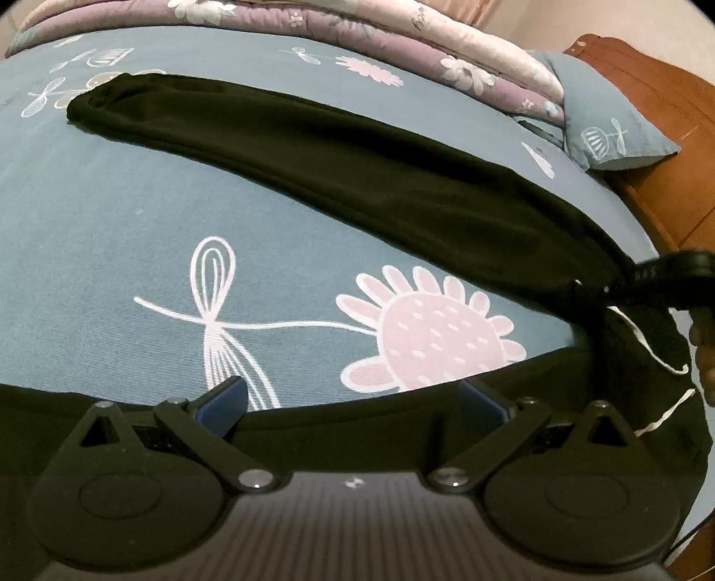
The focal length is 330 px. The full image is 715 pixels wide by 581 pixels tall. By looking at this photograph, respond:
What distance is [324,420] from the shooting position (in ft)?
0.47

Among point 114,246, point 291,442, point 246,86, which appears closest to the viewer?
point 291,442

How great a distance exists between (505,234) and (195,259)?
282 mm

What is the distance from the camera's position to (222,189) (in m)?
0.23

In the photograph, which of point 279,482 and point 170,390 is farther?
point 170,390

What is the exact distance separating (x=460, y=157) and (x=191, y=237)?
0.30 metres

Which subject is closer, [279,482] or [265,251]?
[279,482]

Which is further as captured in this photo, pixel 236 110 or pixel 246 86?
pixel 246 86

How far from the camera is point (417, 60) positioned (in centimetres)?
67.7

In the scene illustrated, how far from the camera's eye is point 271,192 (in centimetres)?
24.0

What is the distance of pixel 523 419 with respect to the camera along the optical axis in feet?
0.28

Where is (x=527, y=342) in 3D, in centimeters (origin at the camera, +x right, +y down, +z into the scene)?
(13.9, 3.3, 23.7)

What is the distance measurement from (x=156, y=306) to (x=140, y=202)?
3.64 inches

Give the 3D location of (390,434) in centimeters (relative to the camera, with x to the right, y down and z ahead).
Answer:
(1.8, 6.5, 15.2)

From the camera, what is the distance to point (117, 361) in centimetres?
13.2

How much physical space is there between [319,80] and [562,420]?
1.729 feet

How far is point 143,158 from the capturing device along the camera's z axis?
21.8cm

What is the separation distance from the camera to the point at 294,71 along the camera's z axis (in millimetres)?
432

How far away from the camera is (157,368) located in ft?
0.46

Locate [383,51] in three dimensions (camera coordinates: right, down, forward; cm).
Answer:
(7.8, -63.1, 66.3)

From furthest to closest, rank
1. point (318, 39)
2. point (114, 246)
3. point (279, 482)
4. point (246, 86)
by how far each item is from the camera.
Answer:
point (318, 39), point (246, 86), point (114, 246), point (279, 482)

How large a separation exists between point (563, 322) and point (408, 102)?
43.7 cm

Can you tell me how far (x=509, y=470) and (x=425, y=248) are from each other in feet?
0.69
